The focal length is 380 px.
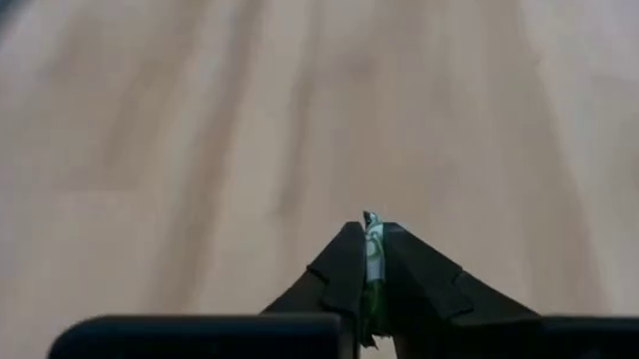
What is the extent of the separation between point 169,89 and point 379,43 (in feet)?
0.536

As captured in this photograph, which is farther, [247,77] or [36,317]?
[247,77]

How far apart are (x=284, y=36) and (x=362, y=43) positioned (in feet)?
0.201

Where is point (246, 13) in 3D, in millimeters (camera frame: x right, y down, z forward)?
(-59, -134, 304)

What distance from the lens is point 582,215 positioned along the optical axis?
0.789 feet

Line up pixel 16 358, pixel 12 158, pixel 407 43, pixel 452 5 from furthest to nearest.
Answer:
1. pixel 452 5
2. pixel 407 43
3. pixel 12 158
4. pixel 16 358

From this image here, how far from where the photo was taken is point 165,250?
207mm

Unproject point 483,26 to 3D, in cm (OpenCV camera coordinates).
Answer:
(14.5, -13.5, 32.6)

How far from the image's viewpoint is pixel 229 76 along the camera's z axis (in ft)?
0.888

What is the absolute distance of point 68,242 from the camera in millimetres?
205

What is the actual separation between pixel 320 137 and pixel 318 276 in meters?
0.186

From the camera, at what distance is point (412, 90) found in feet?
0.918

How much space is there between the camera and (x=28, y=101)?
9.65 inches

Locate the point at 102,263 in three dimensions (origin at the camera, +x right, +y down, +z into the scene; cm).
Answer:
(-11.3, 4.4, 20.1)

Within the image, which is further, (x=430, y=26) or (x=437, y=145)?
(x=430, y=26)

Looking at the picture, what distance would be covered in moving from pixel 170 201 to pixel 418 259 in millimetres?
176

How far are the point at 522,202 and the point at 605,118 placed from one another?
119 millimetres

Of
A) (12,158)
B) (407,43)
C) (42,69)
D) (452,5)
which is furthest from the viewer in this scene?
(452,5)

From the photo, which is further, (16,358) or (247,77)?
(247,77)

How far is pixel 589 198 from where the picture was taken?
248 mm

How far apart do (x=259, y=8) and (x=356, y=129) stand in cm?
13.9

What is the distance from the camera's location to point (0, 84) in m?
0.249

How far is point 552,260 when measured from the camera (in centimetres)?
22.4
